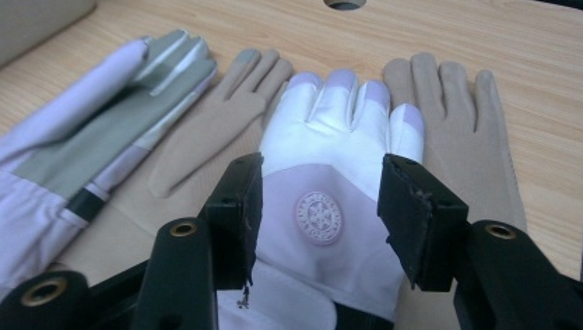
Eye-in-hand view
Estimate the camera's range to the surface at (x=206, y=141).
Approximately 221mm
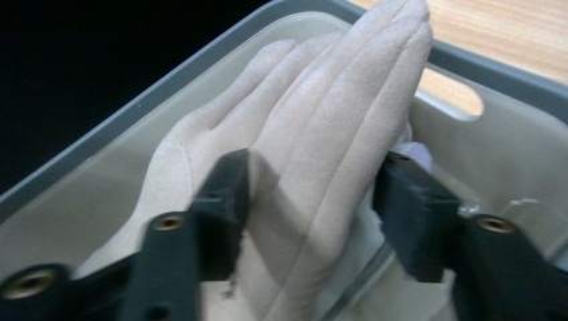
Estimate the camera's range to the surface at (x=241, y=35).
Approximately 190mm
